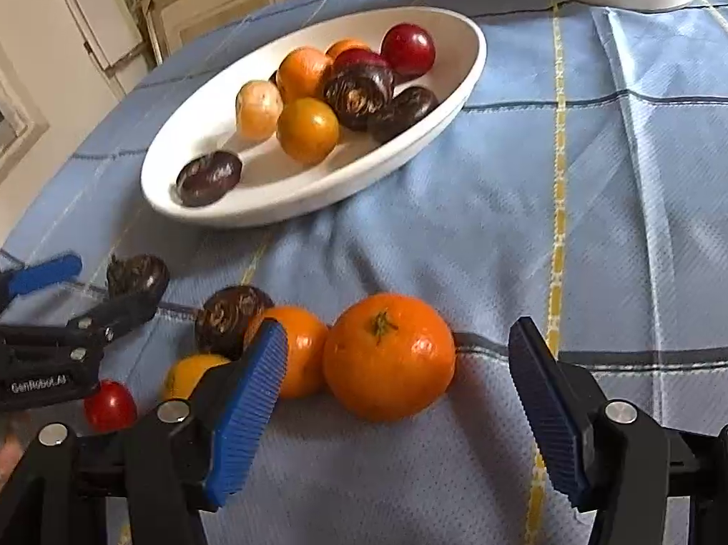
How far is the dark fruit at (208,176) to the blue quilted cloth at (720,206), in millimeters?
Answer: Looks like 282 mm.
Any idea how wide the orange at (390,351) is, in millimeters?
Answer: About 45 mm.
what is distance of the tangerine at (303,70) to the camera
I need it in millimeters.
Answer: 285 mm.
Which is closer to the camera if you compare the blue quilted cloth and the orange at (390,351)?
Answer: The orange is nearer the lens.
